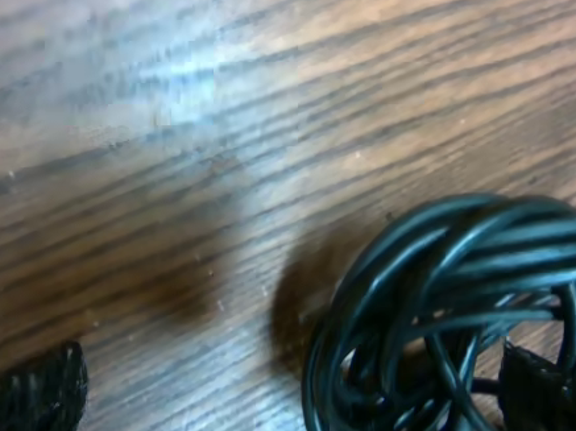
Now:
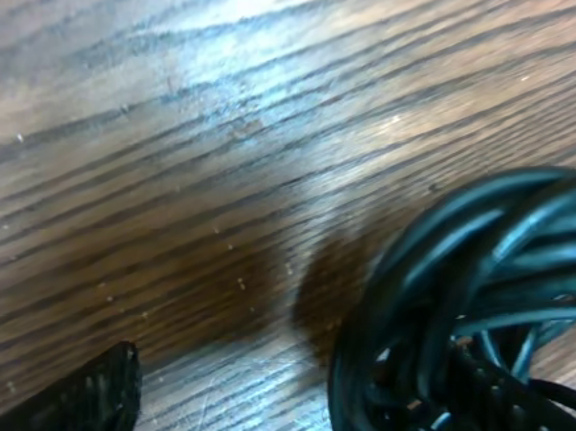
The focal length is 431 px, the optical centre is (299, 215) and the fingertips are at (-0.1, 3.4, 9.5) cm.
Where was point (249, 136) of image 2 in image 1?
[227, 171]
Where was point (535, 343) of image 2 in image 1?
[478, 346]
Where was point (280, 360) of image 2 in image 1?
[256, 375]
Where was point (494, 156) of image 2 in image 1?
[441, 186]
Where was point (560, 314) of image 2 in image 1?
[496, 316]
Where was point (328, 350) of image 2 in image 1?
[300, 362]
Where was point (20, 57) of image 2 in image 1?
[13, 98]
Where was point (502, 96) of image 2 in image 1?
[445, 136]
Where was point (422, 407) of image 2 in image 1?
[386, 403]
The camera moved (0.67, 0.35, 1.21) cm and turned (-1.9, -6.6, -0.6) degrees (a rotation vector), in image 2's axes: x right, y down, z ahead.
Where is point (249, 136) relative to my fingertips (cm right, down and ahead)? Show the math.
Same point in image 1: (227, 171)
Lens distortion: small
Without the rotation = (227, 171) rotated by (1.9, 6.6, 0.6) degrees = (278, 157)
Disparity in x = 278 - 249 = 29 px
Pixels from centre = 278 - 299 = -21 px
Depth = (focal length * move right - pixels from centre * move ahead) / disparity = (431 * 0.67 - (-21) * 1.21) / 29 = (288.77 - (-25.41)) / 29 = 314.18 / 29 = 10.8 cm
Right of the camera = (x - centre x) * depth / focal length = (249 - 299) * 10.8 / 431 = -1.3 cm
Down from the camera = (y - centre y) * depth / focal length = (136 - 215) * 10.8 / 431 = -2.0 cm
Offset = (right, down, depth) - fingertips = (-1.3, -2.0, 10.8) - (-0.1, 3.4, 9.5) = (-1.2, -5.4, 1.3) cm
Between the fingers? no
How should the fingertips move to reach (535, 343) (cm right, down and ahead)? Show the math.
Same point in image 1: (478, 346)
Lens distortion: small
Without the rotation = (478, 346) rotated by (1.9, 6.6, 0.6) degrees = (536, 340)
Disparity in y = 340 - 343 = -3 px, too small to triangulate
Depth by eye ~ 11.4 cm
Right of the camera = (x - centre x) * depth / focal length = (535 - 299) * 11.4 / 431 = 6.2 cm
Down from the camera = (y - centre y) * depth / focal length = (343 - 215) * 11.4 / 431 = 3.4 cm
Offset = (right, down, depth) - fingertips = (6.2, 3.4, 11.4) - (-0.1, 3.4, 9.5) = (6.3, 0.0, 1.9) cm
Between the fingers? no
